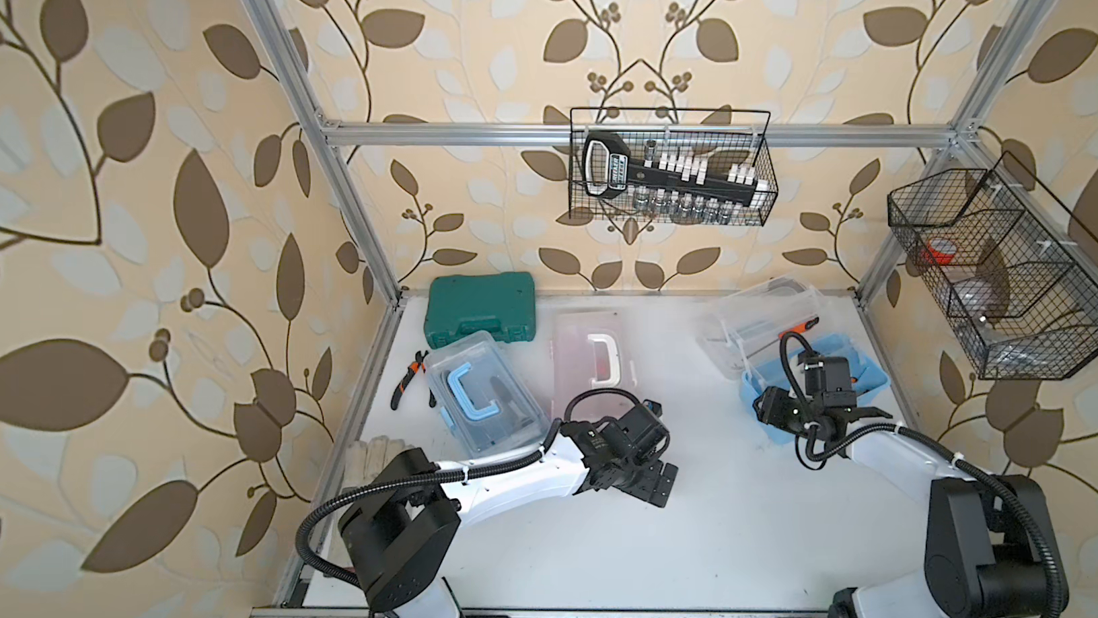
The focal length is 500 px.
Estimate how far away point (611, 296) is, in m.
1.25
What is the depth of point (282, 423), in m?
0.86
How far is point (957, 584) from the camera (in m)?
0.45
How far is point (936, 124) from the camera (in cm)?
93.0
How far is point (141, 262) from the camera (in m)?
0.59
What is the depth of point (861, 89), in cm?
87.7
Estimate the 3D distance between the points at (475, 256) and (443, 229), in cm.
9.7
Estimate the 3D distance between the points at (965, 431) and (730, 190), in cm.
64.3
